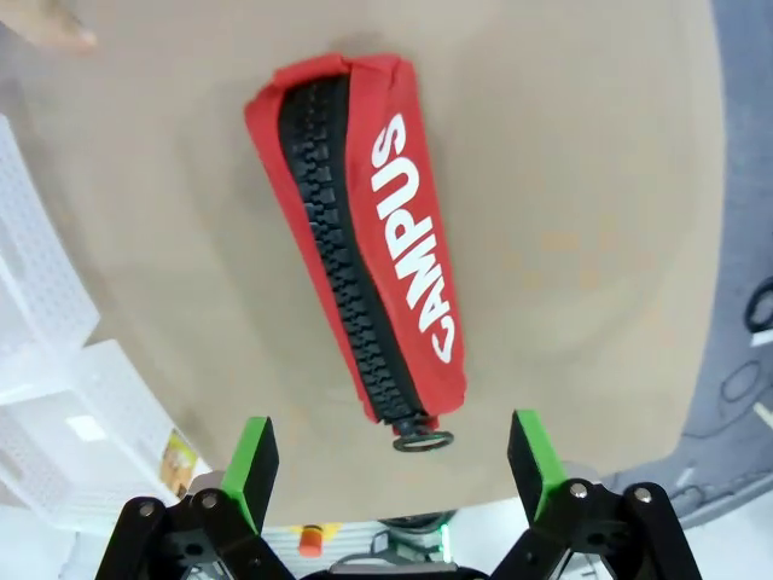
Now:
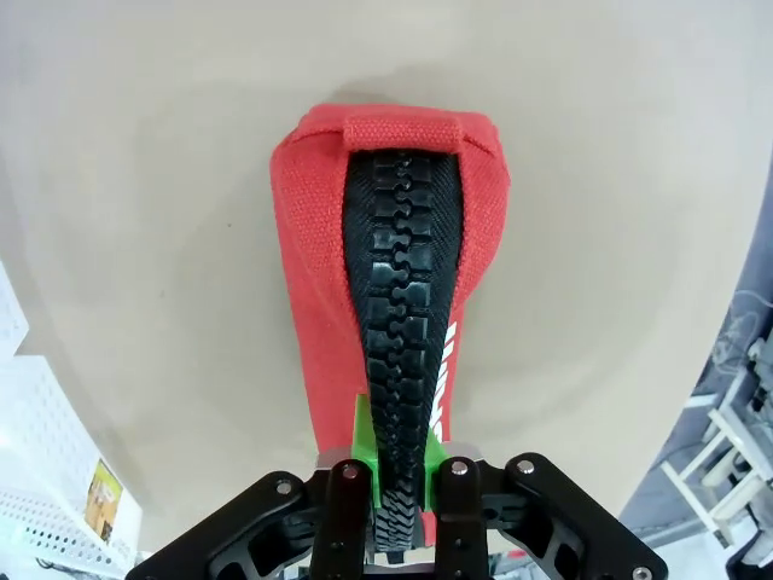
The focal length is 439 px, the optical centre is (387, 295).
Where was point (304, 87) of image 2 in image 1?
[271, 68]
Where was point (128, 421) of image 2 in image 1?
[193, 385]
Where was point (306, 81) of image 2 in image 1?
[271, 63]
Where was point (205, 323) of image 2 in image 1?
[239, 276]
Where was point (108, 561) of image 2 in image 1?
hidden
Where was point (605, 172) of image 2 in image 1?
[542, 72]
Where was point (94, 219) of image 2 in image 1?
[138, 208]
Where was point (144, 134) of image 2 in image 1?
[163, 133]
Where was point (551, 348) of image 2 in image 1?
[547, 247]
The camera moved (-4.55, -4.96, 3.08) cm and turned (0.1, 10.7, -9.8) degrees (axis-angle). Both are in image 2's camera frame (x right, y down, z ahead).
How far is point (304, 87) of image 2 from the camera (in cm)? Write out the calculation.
Same point in image 1: (271, 68)
Lens distortion: too large to triangulate
Estimated depth ≈ 17.3 cm
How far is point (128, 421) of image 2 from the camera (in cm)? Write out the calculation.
Same point in image 1: (193, 385)
Lens distortion: too large to triangulate
Estimated depth ≈ 27.1 cm
